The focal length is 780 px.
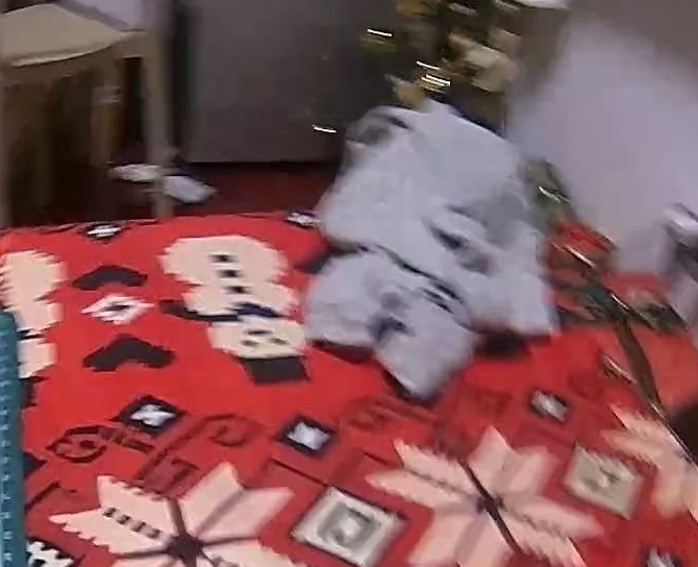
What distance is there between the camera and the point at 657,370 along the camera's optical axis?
0.92 meters

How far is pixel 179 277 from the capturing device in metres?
0.42

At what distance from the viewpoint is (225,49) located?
1.61 m

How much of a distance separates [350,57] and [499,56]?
37.6cm

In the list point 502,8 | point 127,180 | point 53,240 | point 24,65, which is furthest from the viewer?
point 127,180

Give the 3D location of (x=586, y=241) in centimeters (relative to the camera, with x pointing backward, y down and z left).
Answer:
(-129.8, -8.0, -41.3)

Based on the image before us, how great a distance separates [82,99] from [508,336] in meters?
1.47

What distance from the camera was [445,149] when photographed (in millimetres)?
452

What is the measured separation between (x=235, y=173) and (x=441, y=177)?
4.495ft

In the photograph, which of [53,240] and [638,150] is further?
[638,150]

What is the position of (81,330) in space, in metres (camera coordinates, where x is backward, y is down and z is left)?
(-0.364, 0.022, 0.131)

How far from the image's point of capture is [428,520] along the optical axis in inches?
11.64

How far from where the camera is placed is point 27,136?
5.042 ft

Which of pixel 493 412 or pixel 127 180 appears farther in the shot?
pixel 127 180

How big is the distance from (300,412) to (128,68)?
5.032 feet

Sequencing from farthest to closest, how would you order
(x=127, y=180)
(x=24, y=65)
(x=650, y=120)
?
(x=127, y=180) > (x=650, y=120) > (x=24, y=65)

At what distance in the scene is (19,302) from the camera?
1.239 ft

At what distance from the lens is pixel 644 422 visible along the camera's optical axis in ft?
1.23

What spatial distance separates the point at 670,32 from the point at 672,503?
102.7 cm

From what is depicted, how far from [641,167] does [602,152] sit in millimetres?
100

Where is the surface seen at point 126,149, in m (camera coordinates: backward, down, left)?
(-1.762, -0.324, 0.512)

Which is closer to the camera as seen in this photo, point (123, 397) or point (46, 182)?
point (123, 397)

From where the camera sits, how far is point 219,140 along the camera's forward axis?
171.0cm
